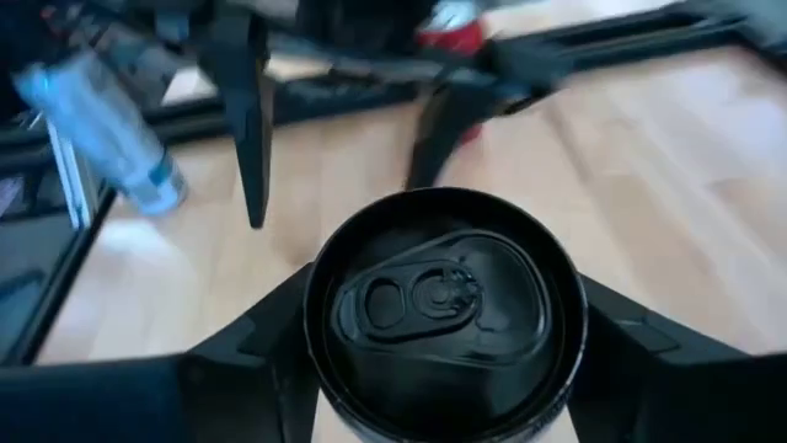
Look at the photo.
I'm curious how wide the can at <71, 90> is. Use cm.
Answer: 6.2 cm
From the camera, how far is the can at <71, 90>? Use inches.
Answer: 11.8 in
